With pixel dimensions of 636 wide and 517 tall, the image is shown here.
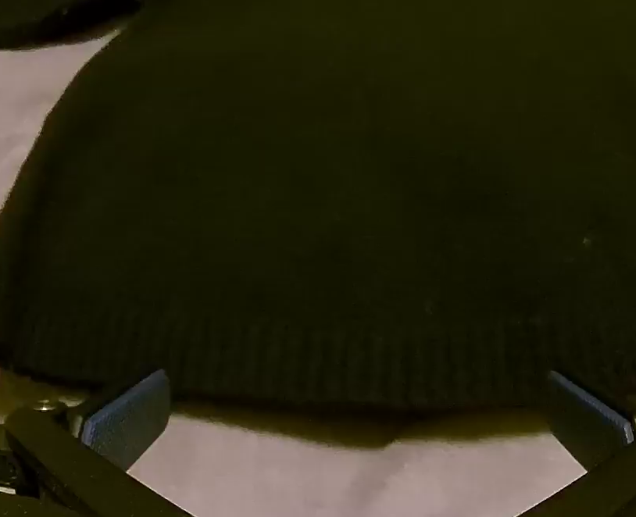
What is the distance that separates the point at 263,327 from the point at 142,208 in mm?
94

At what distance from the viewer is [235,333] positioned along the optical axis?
237 mm

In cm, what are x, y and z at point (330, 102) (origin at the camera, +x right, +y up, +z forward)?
(0.7, 8.7, 31.9)

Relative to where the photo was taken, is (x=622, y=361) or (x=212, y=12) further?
(x=212, y=12)

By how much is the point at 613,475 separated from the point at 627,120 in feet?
0.906

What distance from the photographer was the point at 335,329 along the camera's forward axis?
234mm

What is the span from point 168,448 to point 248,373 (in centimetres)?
4.8

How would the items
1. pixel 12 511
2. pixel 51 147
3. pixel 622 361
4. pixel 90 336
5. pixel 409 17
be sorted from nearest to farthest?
1. pixel 12 511
2. pixel 622 361
3. pixel 90 336
4. pixel 51 147
5. pixel 409 17

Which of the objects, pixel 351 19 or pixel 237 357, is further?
pixel 351 19

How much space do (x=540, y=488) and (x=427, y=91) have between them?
21.9cm

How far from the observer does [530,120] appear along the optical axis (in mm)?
296

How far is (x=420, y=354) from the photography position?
0.730 ft

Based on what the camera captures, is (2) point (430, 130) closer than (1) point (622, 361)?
No

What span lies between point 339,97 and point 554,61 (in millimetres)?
140

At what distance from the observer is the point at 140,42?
38.1 cm

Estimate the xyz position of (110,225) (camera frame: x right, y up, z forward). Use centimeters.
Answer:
(-10.2, 1.5, 27.5)

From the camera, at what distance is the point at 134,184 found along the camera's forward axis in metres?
0.291

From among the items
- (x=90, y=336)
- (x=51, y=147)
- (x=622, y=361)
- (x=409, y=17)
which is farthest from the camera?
(x=409, y=17)

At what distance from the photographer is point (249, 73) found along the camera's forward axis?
1.125 feet

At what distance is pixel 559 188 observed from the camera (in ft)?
0.864

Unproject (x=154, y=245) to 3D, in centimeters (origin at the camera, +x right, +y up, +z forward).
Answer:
(-7.7, 0.6, 26.6)

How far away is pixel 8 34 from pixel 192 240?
0.350 meters

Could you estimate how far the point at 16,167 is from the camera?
0.338m
